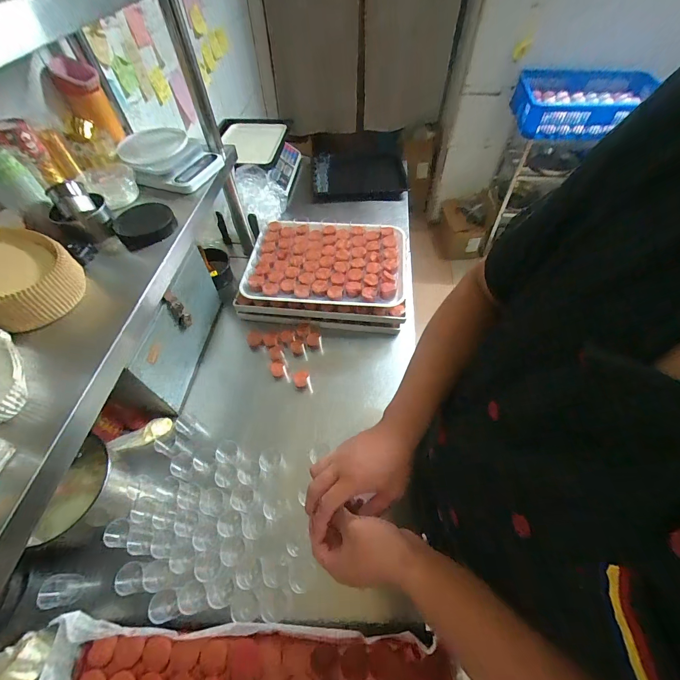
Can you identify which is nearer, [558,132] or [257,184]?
[257,184]

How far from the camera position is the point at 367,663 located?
1.625 ft

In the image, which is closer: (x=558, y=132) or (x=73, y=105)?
(x=73, y=105)

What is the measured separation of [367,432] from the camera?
42.8 cm

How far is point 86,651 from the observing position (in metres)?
0.493

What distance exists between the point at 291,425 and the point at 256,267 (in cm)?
45.6

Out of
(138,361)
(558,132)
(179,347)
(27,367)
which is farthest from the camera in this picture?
(558,132)

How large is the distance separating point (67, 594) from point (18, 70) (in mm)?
931

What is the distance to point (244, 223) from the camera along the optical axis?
99.3cm

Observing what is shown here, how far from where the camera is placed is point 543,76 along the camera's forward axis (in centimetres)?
153.5

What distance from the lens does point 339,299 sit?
0.779 metres

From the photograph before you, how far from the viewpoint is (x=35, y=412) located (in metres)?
0.441

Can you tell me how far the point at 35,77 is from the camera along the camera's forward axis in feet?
1.996

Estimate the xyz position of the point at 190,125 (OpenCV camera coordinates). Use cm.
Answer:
(-50.8, -72.9, 109.3)

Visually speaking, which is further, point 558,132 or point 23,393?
point 558,132

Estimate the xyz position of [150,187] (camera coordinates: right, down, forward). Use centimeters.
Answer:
(-41.9, -33.7, 71.2)

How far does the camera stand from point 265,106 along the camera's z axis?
2025 mm

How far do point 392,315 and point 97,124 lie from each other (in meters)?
0.785

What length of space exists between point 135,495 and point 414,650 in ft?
1.823

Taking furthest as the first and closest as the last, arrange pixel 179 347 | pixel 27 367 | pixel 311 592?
pixel 179 347, pixel 311 592, pixel 27 367

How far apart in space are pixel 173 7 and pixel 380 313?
70.5 centimetres

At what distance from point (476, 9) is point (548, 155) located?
777 millimetres

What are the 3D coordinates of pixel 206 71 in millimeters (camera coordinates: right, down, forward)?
(-496, -996, 1195)
